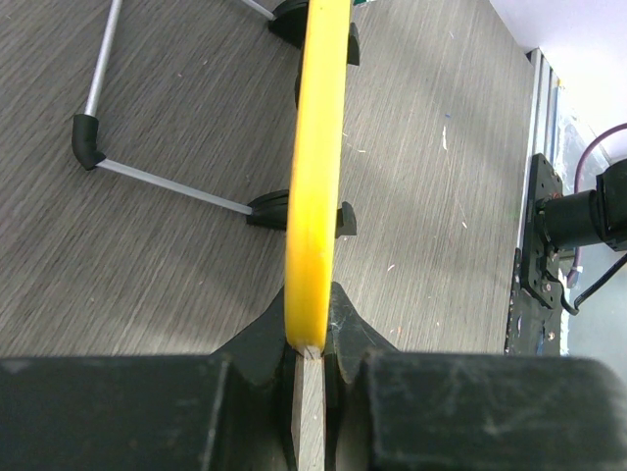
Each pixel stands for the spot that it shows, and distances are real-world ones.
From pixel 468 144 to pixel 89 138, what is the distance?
1.220 ft

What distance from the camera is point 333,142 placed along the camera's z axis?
7.0 centimetres

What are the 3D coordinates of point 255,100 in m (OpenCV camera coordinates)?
(-0.038, -0.089, 0.281)

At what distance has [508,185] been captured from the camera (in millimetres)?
493

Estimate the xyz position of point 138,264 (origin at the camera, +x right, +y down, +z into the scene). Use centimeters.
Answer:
(-8.8, 1.5, 21.4)

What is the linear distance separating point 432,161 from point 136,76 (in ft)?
0.885

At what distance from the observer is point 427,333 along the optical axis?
0.346m

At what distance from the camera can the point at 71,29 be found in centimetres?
21.5

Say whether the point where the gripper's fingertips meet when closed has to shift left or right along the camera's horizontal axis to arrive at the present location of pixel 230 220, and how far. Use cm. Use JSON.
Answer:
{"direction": "left", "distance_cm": 4.8}

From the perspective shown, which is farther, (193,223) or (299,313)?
(193,223)

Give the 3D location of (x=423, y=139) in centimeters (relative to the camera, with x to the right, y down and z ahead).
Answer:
(10.4, -9.0, 39.8)

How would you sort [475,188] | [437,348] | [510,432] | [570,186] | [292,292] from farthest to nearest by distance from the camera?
[570,186], [475,188], [437,348], [292,292], [510,432]

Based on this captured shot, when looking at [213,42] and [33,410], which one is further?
[213,42]

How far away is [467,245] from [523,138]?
23.1 cm

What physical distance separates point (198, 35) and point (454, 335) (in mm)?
306

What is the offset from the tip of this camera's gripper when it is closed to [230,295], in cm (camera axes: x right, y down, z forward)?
(-4.6, 1.5, 9.2)

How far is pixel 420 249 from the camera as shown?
1.187 ft

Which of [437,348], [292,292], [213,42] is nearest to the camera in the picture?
[292,292]

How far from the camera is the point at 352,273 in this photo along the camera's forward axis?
0.305 meters

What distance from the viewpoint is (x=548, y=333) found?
474 mm

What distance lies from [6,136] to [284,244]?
0.153 metres

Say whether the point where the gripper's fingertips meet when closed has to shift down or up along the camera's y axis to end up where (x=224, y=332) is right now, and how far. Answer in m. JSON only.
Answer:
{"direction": "down", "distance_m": 0.035}

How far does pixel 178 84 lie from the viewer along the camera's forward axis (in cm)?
24.7

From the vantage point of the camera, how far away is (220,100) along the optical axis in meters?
0.264

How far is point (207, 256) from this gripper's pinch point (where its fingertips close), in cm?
10.6

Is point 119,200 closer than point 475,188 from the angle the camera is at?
Yes

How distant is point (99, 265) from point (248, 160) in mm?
109
